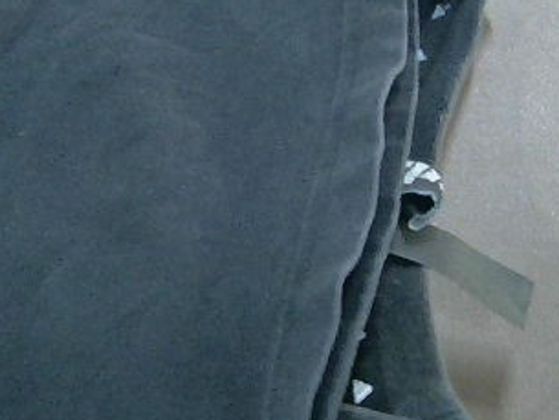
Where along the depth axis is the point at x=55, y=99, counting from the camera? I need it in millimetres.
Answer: Approx. 291 mm
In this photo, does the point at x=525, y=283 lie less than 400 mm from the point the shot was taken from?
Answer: Yes
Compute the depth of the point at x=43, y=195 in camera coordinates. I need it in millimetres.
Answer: Approx. 275 mm
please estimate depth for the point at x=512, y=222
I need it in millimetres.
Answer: Approx. 256 mm
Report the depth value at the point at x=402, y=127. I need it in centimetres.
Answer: Approx. 25.9 cm
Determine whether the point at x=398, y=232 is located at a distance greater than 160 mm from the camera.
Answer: Yes
